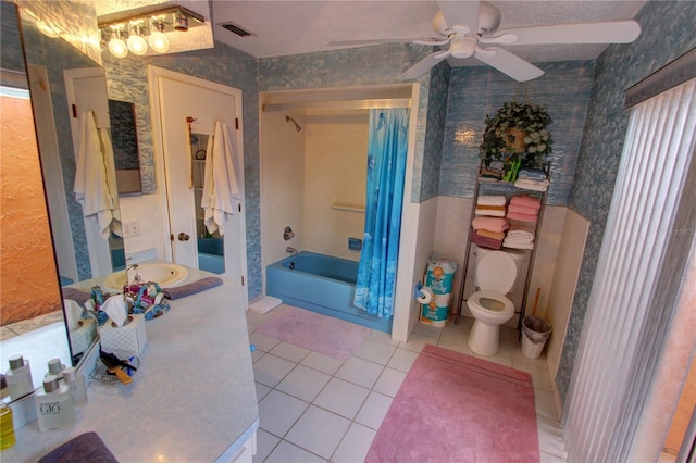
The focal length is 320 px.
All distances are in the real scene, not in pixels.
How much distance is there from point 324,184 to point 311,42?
1.62 metres

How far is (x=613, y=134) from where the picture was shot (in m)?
1.92

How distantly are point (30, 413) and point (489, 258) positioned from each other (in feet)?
10.0

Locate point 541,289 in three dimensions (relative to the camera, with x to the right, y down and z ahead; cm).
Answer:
(186, 56, 311)

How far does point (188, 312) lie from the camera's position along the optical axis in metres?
1.57

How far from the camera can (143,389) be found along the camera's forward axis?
104 centimetres

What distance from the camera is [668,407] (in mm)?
1162

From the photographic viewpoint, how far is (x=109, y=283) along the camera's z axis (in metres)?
1.25

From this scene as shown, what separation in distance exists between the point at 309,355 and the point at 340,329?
50cm

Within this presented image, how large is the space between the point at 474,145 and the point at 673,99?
1.95 meters

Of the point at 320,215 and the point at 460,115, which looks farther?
the point at 320,215

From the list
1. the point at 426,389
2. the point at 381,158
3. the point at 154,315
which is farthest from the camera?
the point at 381,158

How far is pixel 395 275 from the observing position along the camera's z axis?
298 cm

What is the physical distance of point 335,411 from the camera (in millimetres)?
2125

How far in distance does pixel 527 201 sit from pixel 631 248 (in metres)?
1.46

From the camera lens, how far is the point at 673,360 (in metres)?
1.14

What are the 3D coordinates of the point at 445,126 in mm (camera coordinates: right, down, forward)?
(975, -1051, 3242)

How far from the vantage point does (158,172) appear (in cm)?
233

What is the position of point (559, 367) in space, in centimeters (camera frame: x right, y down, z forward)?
(155, 100, 237)

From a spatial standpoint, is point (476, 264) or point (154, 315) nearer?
point (154, 315)

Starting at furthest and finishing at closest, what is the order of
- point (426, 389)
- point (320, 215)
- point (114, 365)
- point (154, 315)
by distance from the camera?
point (320, 215)
point (426, 389)
point (154, 315)
point (114, 365)

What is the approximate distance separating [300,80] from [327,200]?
1409 millimetres

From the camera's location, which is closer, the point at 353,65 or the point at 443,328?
the point at 353,65
